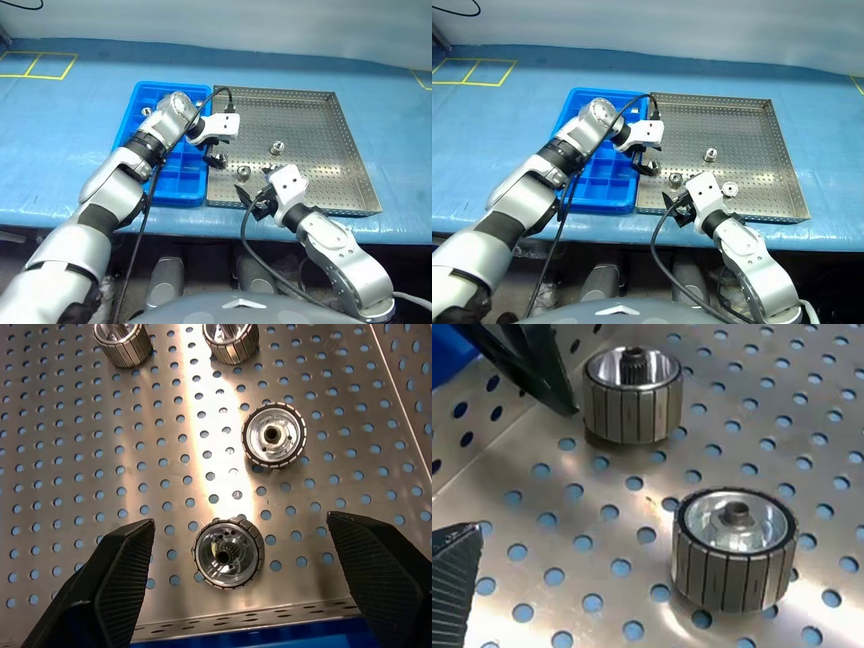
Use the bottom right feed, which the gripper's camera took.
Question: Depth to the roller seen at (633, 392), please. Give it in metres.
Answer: 0.212 metres

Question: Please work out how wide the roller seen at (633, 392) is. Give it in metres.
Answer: 0.038 metres

